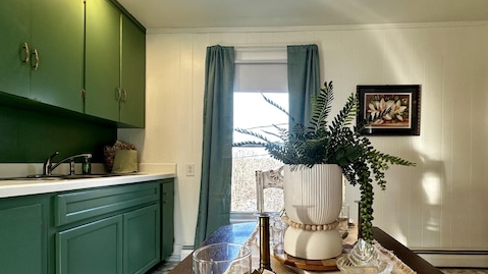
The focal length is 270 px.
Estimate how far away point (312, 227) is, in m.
0.820
